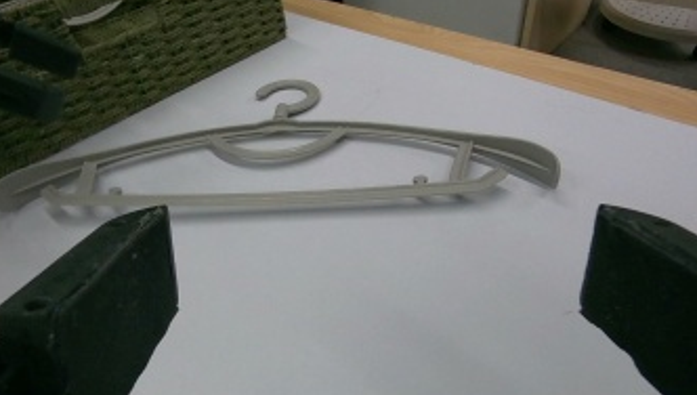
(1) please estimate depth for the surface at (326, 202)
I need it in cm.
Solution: 32.7 cm
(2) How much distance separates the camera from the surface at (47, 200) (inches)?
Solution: 13.6 in
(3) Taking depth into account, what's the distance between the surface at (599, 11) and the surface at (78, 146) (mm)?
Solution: 2092 mm
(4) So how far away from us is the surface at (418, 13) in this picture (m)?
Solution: 1.624 m
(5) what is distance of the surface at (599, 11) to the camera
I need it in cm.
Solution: 189.7 cm
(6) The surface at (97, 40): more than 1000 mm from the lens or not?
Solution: no
